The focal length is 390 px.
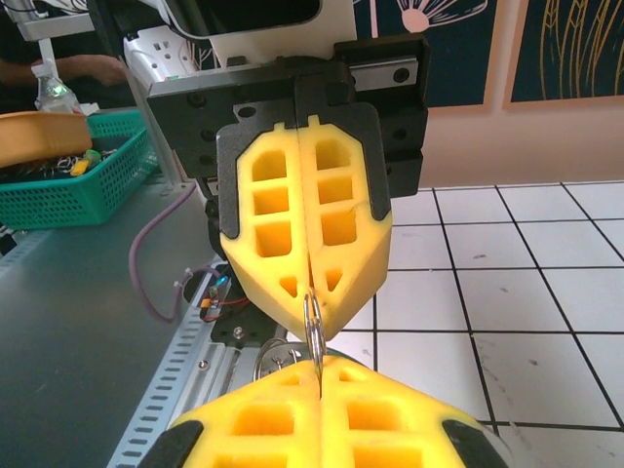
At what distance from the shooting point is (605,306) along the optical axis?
16.17 inches

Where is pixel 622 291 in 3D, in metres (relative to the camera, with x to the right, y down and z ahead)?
(0.347, 0.059, 0.425)

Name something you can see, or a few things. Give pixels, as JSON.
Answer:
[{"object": "keyring", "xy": [312, 324]}]

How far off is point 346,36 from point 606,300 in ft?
1.447

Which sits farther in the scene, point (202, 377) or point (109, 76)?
point (109, 76)

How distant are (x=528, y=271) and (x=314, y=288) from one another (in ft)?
1.472

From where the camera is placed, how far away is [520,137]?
65.1 cm

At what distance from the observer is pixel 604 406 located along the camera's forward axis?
0.328 metres

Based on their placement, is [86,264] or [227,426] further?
[86,264]

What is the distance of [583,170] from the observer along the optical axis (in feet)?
2.173

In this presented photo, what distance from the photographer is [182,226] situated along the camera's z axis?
0.642 metres

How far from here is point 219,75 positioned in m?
0.136

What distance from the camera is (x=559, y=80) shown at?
1.961ft

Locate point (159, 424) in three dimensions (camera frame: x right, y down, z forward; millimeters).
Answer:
(-144, 177, 362)

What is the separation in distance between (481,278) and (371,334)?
0.524 feet

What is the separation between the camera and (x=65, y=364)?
0.434 meters

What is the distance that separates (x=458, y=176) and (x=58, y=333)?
2.177 feet

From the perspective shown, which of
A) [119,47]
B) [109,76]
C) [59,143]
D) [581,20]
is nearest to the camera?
[119,47]
